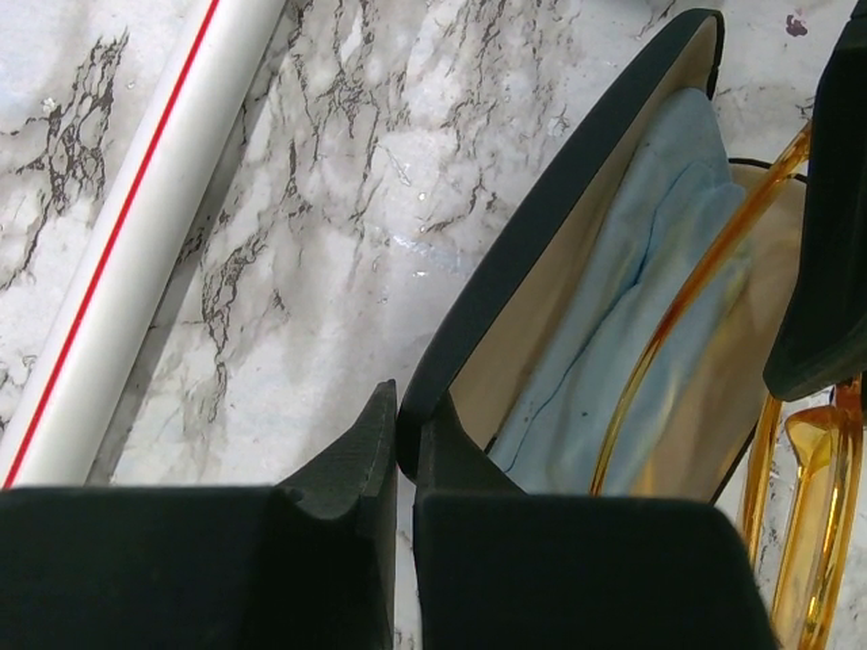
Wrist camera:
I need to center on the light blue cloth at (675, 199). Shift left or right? Right.
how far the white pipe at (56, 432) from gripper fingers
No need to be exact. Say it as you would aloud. One hundred eight millimetres.
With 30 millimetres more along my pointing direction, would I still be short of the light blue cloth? Yes.
